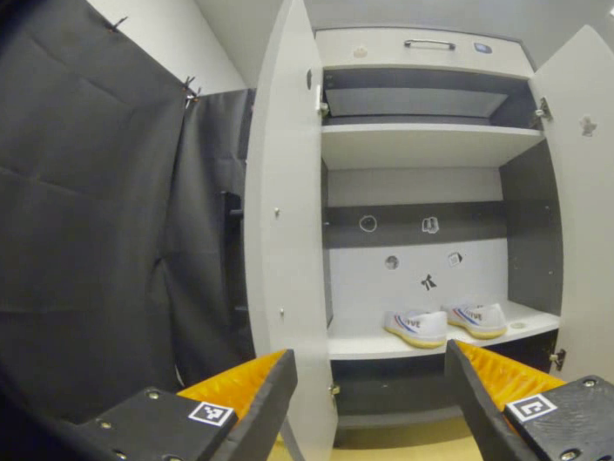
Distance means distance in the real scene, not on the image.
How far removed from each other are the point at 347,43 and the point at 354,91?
15.0cm

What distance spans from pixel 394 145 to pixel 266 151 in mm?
446

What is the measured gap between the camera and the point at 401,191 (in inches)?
30.28

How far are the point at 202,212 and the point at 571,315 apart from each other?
123.2cm

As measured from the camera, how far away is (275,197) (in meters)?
0.247

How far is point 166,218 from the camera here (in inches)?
42.94

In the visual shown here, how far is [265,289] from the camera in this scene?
21.0 cm

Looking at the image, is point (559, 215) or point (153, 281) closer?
point (559, 215)

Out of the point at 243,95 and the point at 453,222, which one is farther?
the point at 243,95

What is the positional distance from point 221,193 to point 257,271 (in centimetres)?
97.4

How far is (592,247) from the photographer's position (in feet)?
0.947

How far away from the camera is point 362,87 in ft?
1.922

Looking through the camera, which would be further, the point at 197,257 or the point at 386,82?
the point at 197,257

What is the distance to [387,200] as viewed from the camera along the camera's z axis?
77.8 cm

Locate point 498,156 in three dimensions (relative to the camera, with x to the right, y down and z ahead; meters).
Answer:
(0.504, -0.221, 0.589)

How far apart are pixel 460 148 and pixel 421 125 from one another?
0.545 feet

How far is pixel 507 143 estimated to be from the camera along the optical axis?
48.7 centimetres

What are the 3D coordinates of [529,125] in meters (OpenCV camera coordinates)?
(0.507, -0.277, 0.451)

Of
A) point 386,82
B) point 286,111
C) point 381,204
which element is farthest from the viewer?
point 381,204

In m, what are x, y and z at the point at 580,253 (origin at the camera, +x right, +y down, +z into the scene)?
(0.492, 0.065, 0.327)

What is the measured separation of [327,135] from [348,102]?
0.230 metres

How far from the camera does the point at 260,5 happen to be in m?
1.816

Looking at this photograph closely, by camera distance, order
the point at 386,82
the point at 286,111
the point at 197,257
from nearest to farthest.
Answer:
1. the point at 286,111
2. the point at 386,82
3. the point at 197,257
